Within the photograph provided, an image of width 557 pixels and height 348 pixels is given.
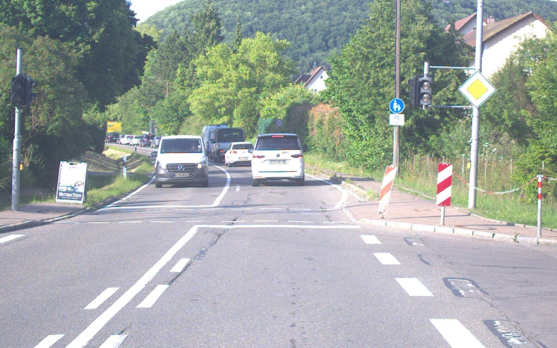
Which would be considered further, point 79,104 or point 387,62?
point 387,62

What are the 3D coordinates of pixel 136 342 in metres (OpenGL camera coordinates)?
(-1.12, -1.32, -8.74)

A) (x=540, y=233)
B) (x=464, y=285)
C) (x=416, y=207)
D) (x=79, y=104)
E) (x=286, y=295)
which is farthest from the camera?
(x=79, y=104)

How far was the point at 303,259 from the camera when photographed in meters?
14.9

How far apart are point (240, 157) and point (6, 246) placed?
4832cm

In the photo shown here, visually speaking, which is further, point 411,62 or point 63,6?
point 63,6

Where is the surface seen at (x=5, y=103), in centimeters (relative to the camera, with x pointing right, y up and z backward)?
(-997, 255, -4034)

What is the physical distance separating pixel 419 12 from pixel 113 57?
79.3 ft

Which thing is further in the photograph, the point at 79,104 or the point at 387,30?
the point at 387,30

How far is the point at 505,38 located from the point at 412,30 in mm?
27918

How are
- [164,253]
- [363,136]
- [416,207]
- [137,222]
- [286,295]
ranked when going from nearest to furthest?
1. [286,295]
2. [164,253]
3. [137,222]
4. [416,207]
5. [363,136]

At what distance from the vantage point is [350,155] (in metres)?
61.0

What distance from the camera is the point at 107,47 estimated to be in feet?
211

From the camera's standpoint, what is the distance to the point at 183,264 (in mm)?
14336

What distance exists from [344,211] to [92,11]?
4165cm

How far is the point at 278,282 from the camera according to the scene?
12.4 m

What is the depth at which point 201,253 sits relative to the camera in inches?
619

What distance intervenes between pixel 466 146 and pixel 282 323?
29.1 m

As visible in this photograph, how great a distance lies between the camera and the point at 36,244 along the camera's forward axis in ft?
57.0

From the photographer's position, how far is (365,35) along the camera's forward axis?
50.1 m

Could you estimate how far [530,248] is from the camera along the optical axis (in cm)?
1775

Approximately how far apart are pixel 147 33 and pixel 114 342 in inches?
2630

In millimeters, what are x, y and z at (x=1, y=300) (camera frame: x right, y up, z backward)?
(-2785, -1269, -11126)
